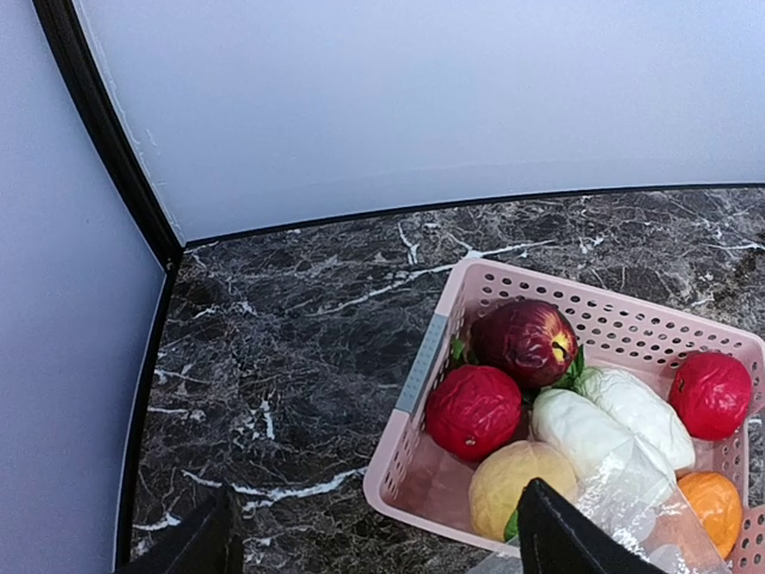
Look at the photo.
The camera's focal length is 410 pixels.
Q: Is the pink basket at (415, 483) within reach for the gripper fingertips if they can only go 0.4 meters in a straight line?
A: Yes.
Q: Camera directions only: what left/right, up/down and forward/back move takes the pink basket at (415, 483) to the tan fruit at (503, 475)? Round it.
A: Right by 0.05 meters, up by 0.04 meters, back by 0.07 meters.
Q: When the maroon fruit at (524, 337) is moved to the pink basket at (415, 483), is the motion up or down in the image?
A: Down.
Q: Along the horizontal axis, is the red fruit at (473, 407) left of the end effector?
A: No.
